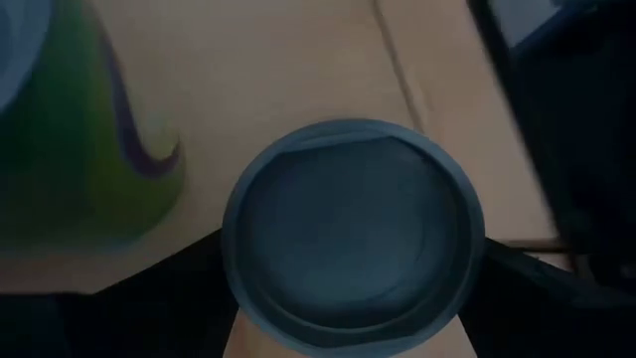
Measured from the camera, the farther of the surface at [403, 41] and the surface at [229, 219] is the surface at [403, 41].
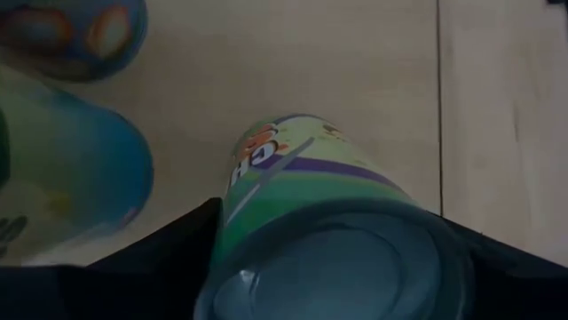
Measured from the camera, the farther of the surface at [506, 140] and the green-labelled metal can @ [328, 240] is the surface at [506, 140].
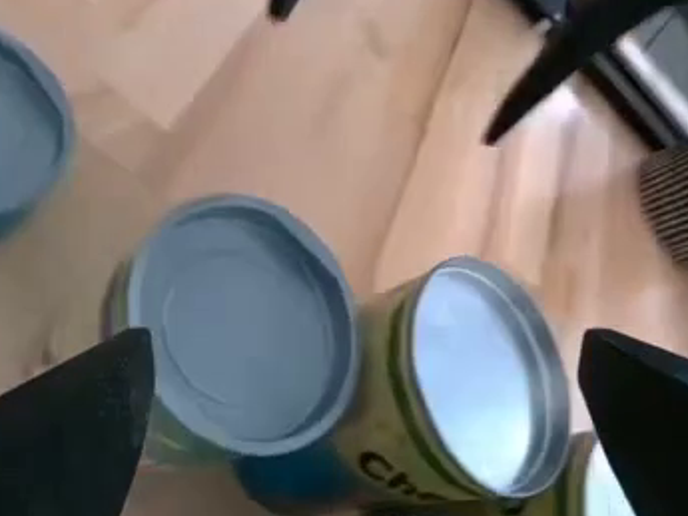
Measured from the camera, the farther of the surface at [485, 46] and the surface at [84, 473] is the surface at [485, 46].
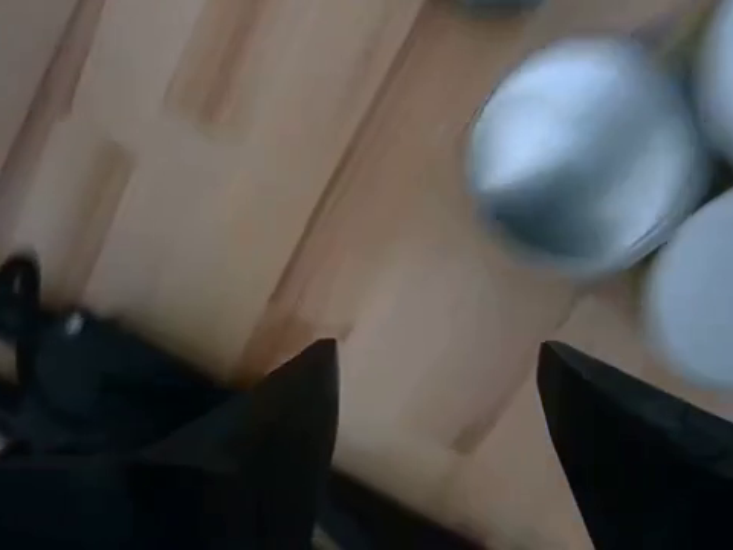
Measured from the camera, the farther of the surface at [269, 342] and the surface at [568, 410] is the surface at [269, 342].
